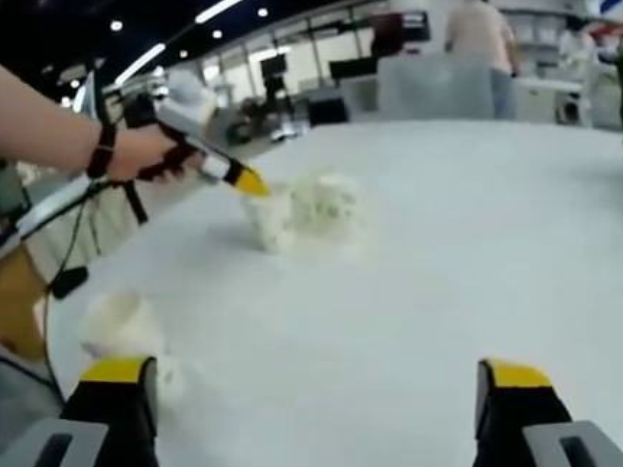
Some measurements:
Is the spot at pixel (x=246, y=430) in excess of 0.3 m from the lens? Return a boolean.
False

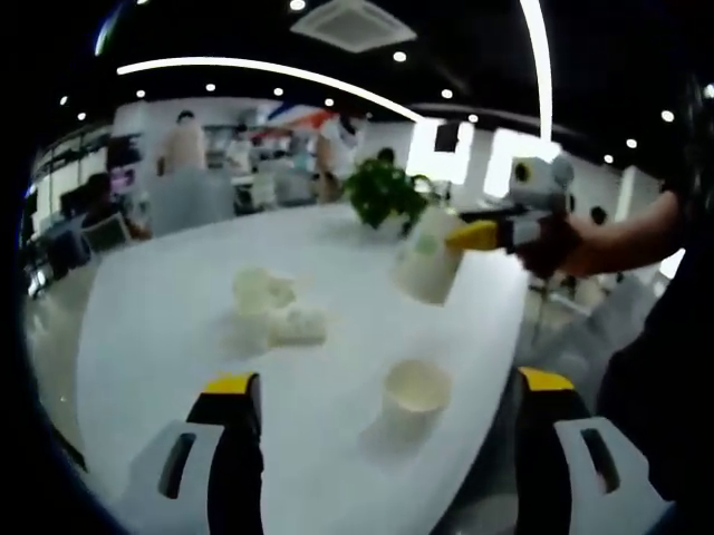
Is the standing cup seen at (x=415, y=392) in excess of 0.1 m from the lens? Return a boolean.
True

